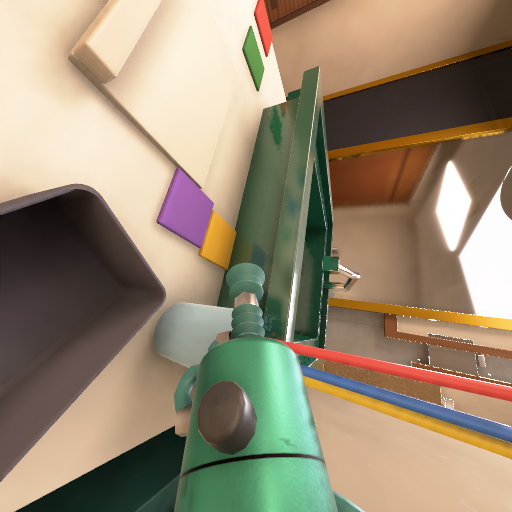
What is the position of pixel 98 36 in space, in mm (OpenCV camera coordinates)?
(-103, -144, 127)

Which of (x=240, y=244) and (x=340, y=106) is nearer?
(x=240, y=244)

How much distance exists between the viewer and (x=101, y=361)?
112 mm

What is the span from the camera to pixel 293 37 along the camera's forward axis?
2.16 meters

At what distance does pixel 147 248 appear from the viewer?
0.623 ft

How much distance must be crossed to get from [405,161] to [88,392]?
2.55 metres

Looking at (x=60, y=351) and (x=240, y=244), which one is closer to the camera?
(x=60, y=351)

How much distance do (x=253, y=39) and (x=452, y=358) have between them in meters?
1.96

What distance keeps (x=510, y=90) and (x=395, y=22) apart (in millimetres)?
1243

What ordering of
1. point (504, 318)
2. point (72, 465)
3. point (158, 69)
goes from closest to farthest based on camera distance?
point (72, 465), point (158, 69), point (504, 318)

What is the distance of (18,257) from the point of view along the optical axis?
11.4 centimetres

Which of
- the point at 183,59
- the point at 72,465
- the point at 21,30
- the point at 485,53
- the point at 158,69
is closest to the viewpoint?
the point at 21,30

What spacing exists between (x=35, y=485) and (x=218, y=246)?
0.24 m

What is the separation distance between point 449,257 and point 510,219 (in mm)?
481

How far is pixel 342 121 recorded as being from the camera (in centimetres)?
234.9

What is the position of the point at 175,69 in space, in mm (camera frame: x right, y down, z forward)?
(-84, -195, 202)

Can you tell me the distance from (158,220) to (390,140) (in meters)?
2.60

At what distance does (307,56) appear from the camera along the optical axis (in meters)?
2.29

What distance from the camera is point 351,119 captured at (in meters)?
2.31

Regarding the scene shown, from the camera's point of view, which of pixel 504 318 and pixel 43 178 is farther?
pixel 504 318

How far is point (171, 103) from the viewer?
19.9 centimetres

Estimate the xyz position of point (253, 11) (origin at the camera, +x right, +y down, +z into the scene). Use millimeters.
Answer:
(-5, -463, 366)

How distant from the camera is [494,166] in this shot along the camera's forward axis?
157.4cm
